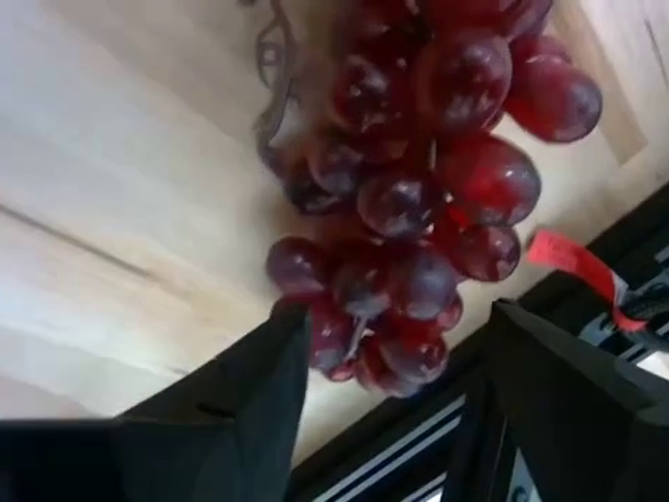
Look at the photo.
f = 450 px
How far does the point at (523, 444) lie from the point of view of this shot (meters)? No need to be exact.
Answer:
0.09 meters
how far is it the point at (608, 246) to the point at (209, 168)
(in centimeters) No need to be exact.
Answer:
15 centimeters
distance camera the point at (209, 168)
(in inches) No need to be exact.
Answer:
5 inches
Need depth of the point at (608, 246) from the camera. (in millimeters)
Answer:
166 millimeters
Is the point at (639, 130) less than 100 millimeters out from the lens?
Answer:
no
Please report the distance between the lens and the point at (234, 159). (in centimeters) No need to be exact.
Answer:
13 centimeters
